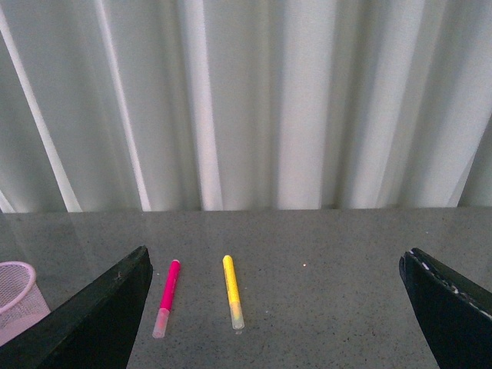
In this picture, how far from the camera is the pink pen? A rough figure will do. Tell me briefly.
It's roughly 44 cm from the lens.
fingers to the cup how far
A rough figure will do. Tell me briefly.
Estimated at 35 cm.
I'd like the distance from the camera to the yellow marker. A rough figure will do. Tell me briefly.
It's roughly 45 cm from the lens.
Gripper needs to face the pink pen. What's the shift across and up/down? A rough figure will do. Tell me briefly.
Approximately 12 cm left and 29 cm down.
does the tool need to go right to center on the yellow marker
no
